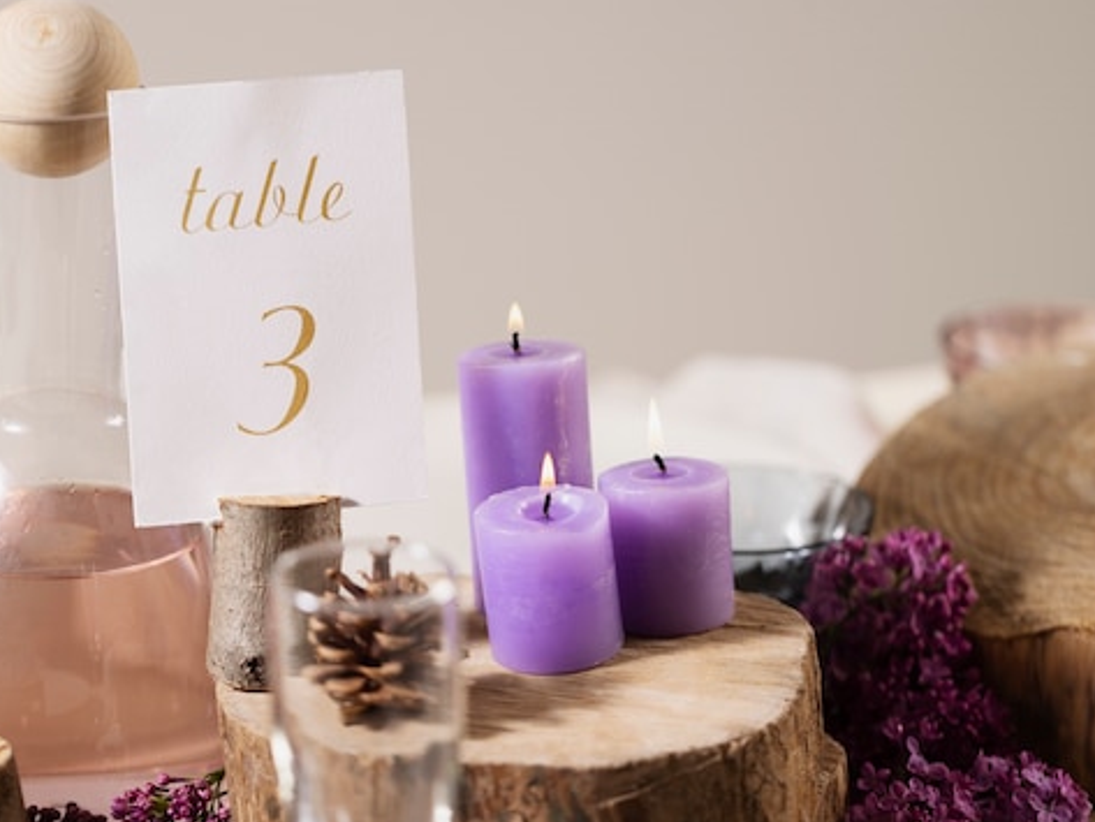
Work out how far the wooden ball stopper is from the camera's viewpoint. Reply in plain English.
The depth of the wooden ball stopper is 101.7 centimeters.

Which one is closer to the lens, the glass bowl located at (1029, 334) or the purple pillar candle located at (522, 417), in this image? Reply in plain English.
In the depth comparison of the glass bowl located at (1029, 334) and the purple pillar candle located at (522, 417), the closer one is the purple pillar candle.

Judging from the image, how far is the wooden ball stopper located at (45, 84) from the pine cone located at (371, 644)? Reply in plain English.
Between the wooden ball stopper located at (45, 84) and the pine cone located at (371, 644), the distance is 24.7 centimeters.

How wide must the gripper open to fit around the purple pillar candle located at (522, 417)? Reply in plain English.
The purple pillar candle located at (522, 417) is approximately 4.7 centimeters in width.

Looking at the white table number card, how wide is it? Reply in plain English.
The breadth of the white table number card is about 10.2 centimeters.

